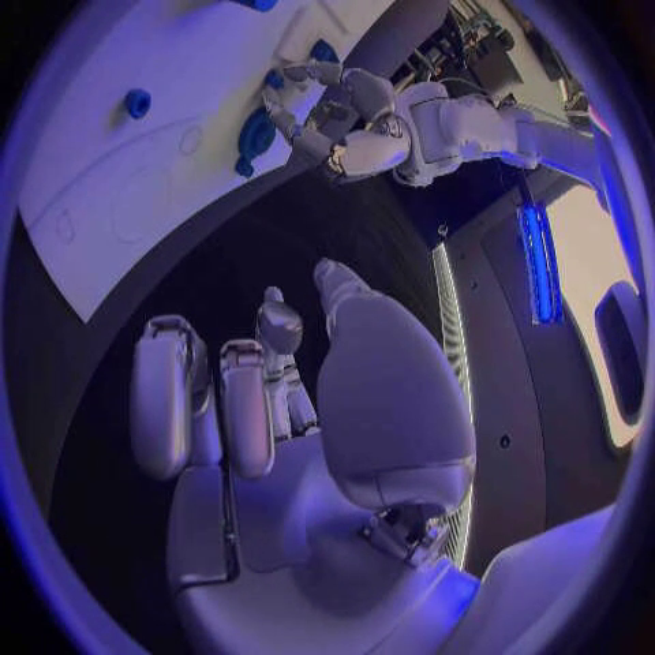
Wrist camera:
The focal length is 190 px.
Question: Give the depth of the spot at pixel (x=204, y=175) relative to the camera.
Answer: 15.4 cm

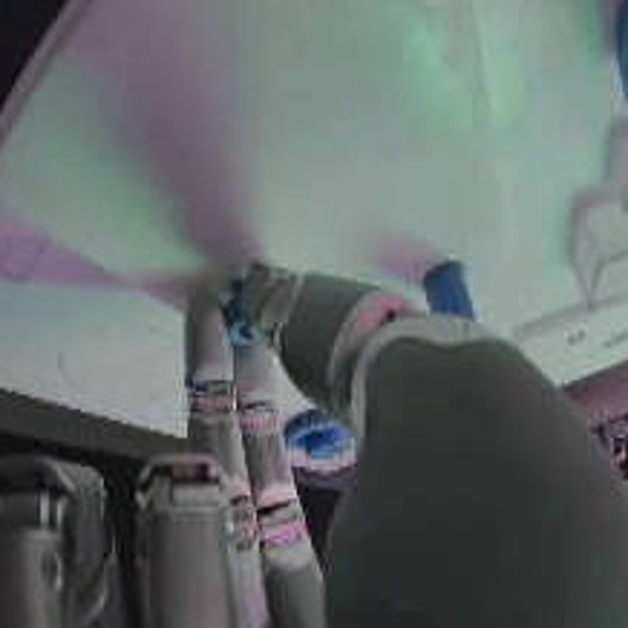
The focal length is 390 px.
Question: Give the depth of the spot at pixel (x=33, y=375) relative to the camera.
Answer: 16.6 cm

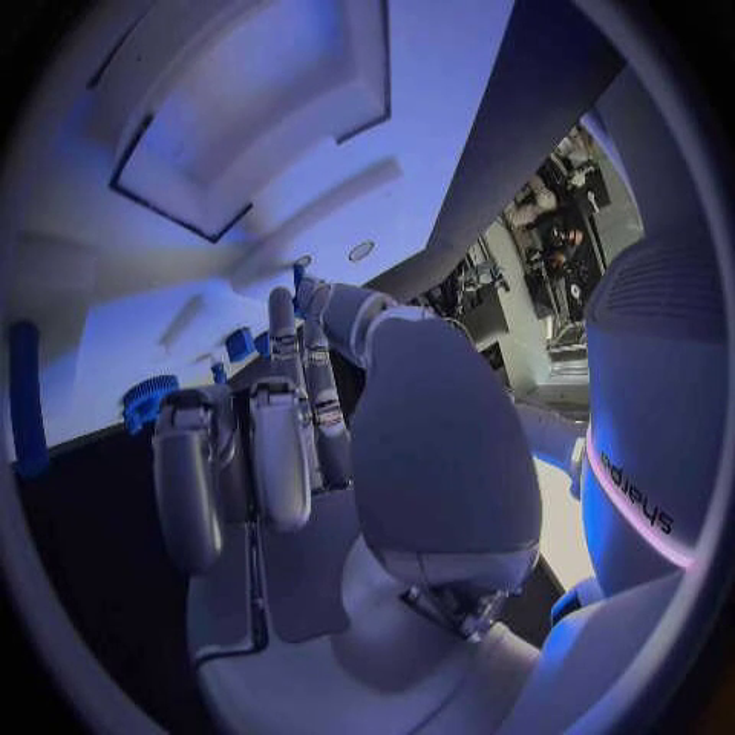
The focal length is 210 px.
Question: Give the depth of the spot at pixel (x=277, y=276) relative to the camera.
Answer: 12.4 cm

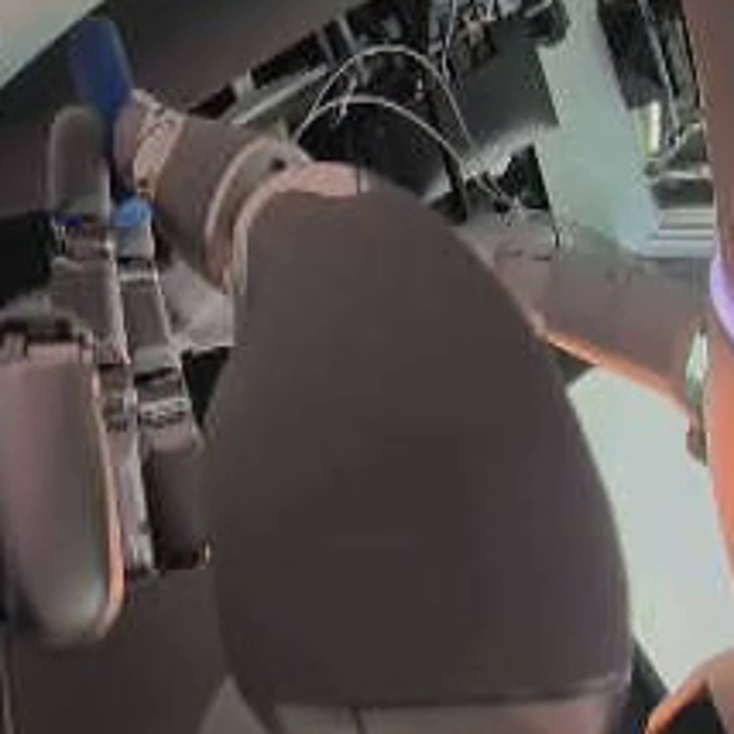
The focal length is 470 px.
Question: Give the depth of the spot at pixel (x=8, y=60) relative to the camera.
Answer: 18.3 cm

